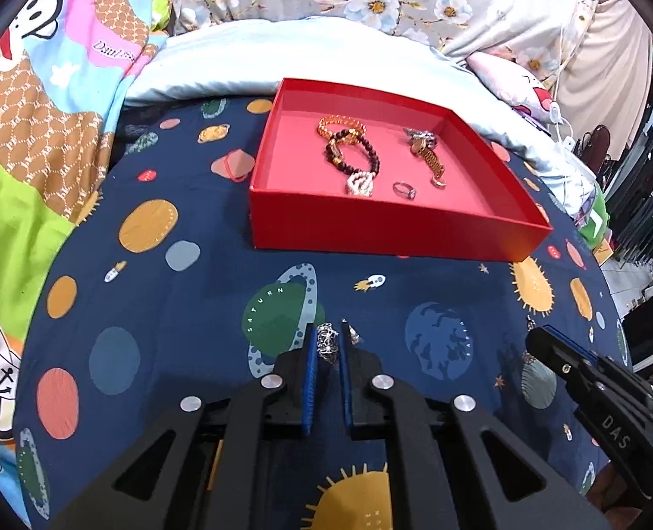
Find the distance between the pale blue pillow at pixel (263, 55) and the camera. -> ~37.3 cm
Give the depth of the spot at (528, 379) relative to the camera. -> ~14.3 cm
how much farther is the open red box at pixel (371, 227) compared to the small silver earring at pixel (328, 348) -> ~2.4 cm
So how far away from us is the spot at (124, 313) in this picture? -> ~12.8 cm
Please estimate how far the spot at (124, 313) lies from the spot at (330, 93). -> ~32.3 cm
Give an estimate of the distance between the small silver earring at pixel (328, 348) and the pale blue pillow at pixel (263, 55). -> ~51.3 cm
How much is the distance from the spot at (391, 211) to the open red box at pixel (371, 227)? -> ~1.7 cm
